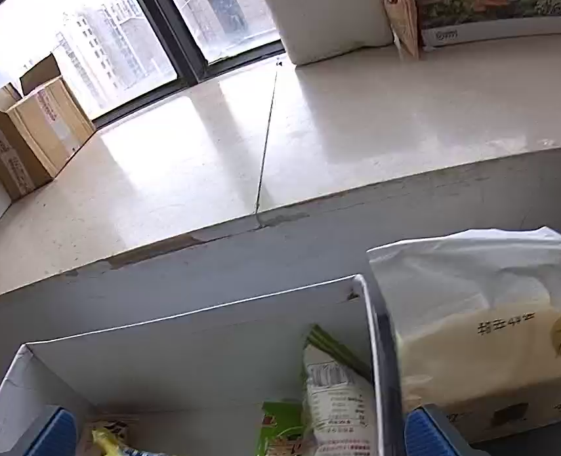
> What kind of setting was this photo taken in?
It was taken indoors, beside a window with a wide, pale, shiny sill.
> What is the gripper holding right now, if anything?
The gripper doesn't appear to be holding anything.
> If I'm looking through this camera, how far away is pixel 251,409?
Approximately 29 centimeters.
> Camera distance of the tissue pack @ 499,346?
Roughly 20 centimeters.
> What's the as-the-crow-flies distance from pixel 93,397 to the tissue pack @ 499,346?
33 centimeters
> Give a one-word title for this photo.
Windowsill
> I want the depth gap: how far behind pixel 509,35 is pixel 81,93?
It's 36 centimeters deeper.
